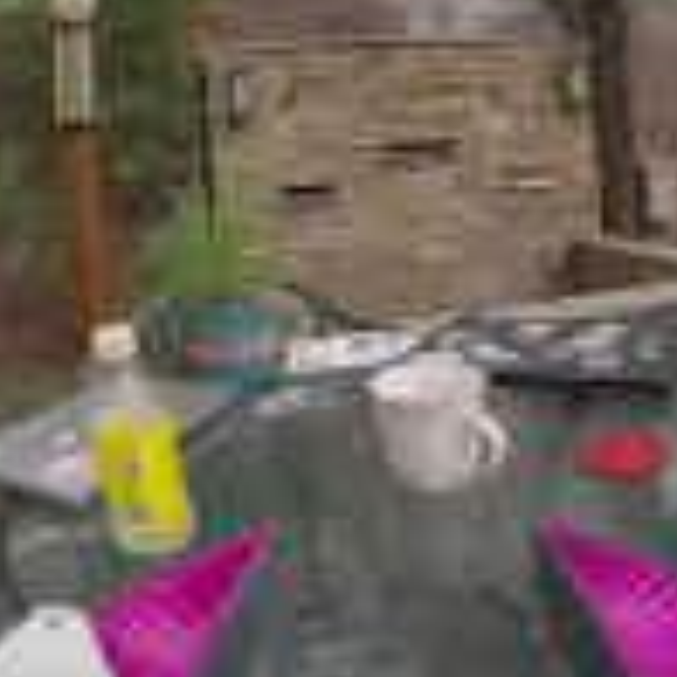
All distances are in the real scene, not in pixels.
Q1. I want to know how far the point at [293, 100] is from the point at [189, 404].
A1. 3.18 m

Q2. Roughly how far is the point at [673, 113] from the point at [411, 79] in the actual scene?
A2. 2.04 m

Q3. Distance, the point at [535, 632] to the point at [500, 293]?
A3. 3.89 m

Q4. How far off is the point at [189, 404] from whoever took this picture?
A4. 0.70 m

